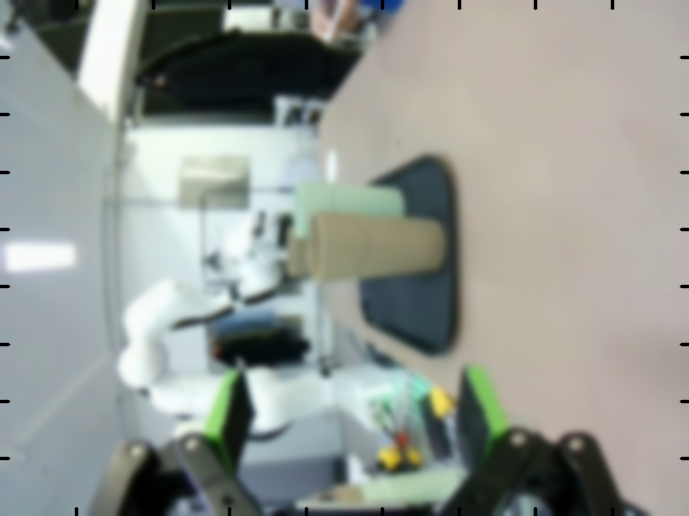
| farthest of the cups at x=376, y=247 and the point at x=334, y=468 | the point at x=334, y=468 |
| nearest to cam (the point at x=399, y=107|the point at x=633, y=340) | the point at x=633, y=340 |
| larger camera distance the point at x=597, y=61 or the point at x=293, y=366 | the point at x=293, y=366 |
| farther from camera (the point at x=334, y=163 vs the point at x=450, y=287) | the point at x=334, y=163 |
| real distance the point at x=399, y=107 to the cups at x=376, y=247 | 27.6 centimeters |
